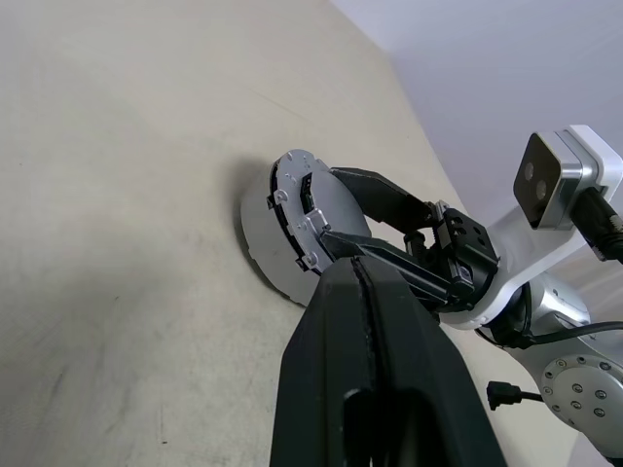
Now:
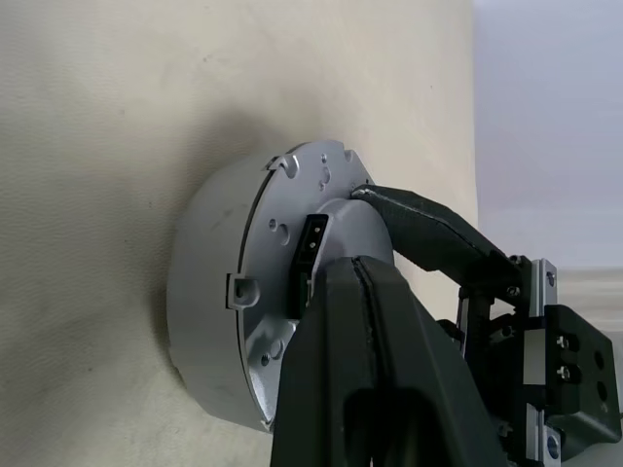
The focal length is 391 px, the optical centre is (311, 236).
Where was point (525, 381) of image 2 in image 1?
[443, 256]
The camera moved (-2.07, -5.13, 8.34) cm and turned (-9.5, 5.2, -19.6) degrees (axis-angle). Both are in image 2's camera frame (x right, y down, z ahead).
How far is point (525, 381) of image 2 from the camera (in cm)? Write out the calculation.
Same point in image 1: (443, 256)
Lens distortion: small
With the camera's turn undone = (443, 256) rotated by (9.5, -5.2, 19.6) degrees = (402, 229)
Parallax in y = 229 − 381 = -152 px
Pixels from centre = 229 − 236 = -7 px
Depth = (focal length × move down − pixels from centre × move ahead) ÷ parallax = (391 × (-5.13) − (-7) × 8.34) ÷ (-152) = (-2005.83 − (-58.38)) ÷ (-152) = -1947.45 ÷ (-152) = 12.8 cm
